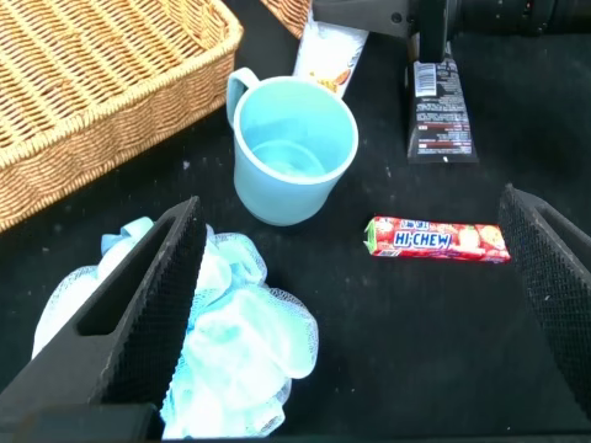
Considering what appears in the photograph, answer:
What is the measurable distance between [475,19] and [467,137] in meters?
0.148

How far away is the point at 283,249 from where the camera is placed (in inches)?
12.40

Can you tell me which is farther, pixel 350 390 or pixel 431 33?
pixel 350 390

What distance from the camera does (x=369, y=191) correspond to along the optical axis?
0.349 metres

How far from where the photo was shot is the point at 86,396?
2.48 inches

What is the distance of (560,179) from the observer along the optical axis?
0.392 m

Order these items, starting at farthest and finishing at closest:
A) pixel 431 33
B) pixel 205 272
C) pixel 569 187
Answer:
pixel 569 187 → pixel 431 33 → pixel 205 272

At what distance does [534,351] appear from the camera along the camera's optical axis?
1.036ft

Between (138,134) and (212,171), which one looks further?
(212,171)

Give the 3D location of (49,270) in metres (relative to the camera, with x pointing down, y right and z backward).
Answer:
(0.033, -0.168, -0.282)

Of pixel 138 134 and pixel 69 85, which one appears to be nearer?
pixel 138 134

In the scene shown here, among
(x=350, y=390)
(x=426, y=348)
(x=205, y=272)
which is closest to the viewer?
(x=205, y=272)

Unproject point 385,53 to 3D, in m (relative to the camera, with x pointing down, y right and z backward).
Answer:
(-0.179, 0.097, -0.416)

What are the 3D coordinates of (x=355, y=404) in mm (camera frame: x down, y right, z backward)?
(129, 43, -279)

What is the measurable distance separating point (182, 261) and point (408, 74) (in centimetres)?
35.7

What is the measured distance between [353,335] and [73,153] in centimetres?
23.4

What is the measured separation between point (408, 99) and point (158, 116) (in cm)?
23.1

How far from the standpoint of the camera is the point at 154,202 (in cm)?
31.2

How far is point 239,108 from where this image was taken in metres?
0.244

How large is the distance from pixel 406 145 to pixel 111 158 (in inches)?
10.03

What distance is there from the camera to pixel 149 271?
87 mm

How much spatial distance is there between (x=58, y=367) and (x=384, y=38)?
44.1cm

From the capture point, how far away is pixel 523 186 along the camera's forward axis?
38.1 centimetres
